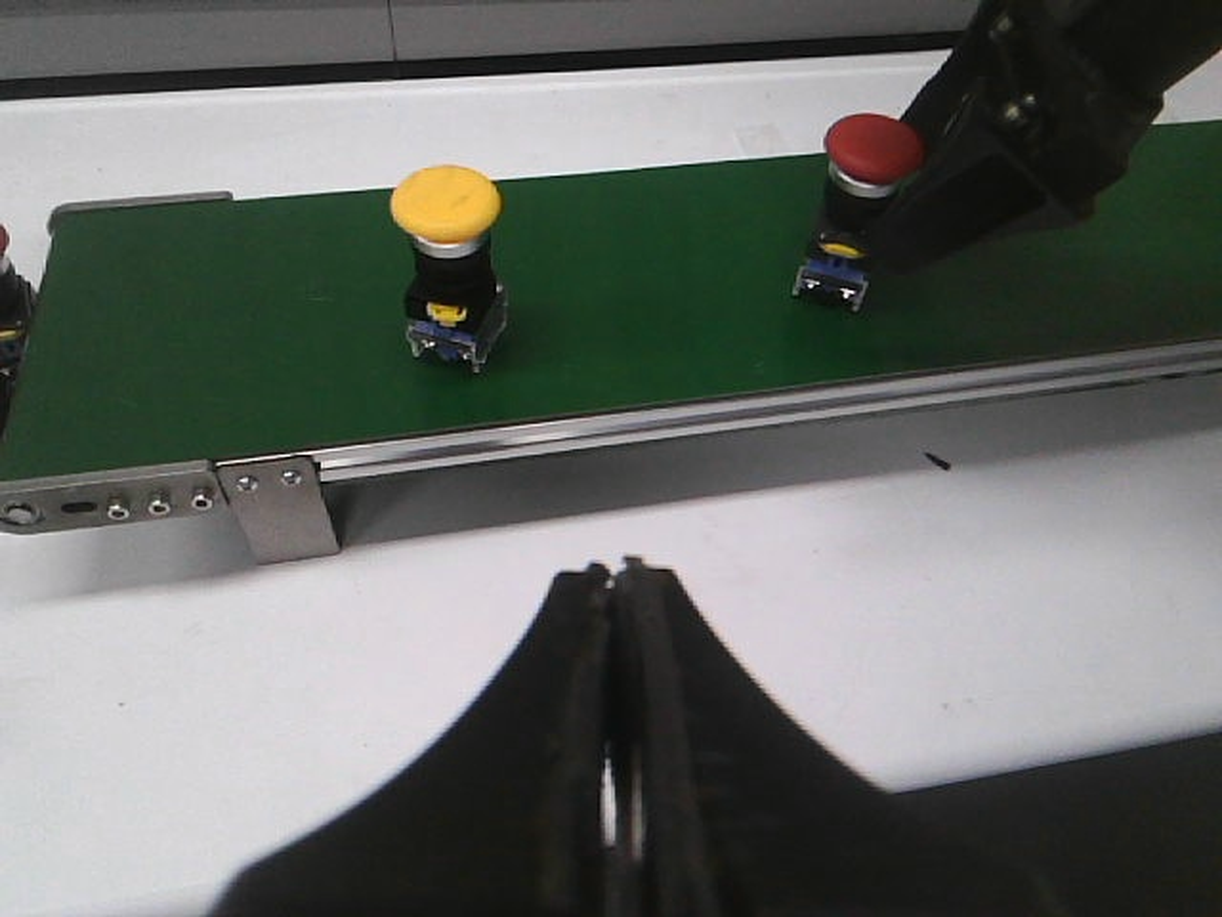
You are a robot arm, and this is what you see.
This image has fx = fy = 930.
Q: How wide is the reddish button located at [871, 148], for grasping purposes? No need to be exact.
A: Approximately 4 cm.
Q: distance from camera to the reddish button located at [871, 148]? No need to be exact.
A: The depth is 36 cm.
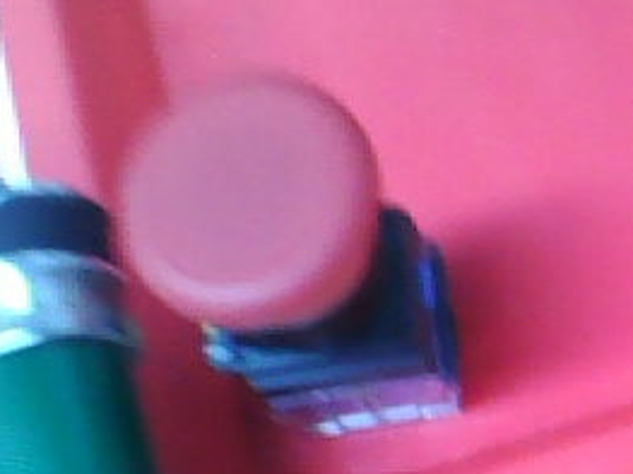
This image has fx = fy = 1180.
Q: distance from camera to the reddish button located at [253, 184]? No need to be exact.
A: The depth is 17 cm.
